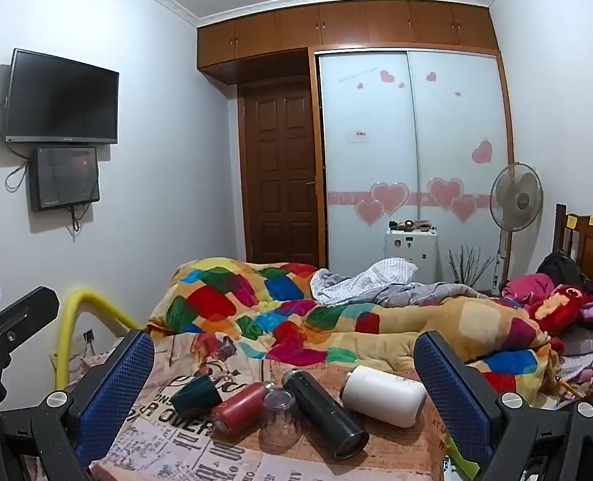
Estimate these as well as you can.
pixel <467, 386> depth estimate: 0.08 metres
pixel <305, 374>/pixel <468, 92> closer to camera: pixel <305, 374>
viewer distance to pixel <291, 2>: 2.03 metres
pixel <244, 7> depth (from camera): 2.12 metres
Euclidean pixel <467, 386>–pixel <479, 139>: 2.46 metres
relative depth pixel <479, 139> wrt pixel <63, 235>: 0.76 metres
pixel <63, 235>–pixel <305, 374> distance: 1.37 metres
